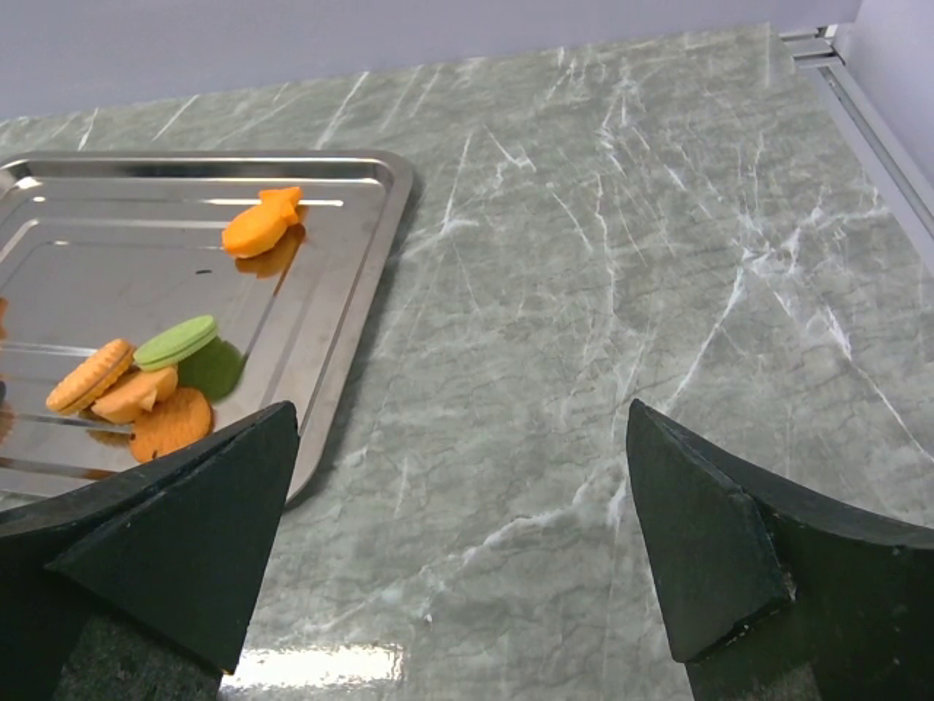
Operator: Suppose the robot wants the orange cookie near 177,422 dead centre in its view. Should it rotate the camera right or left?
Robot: left
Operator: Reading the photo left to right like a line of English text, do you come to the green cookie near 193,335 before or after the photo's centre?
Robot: before
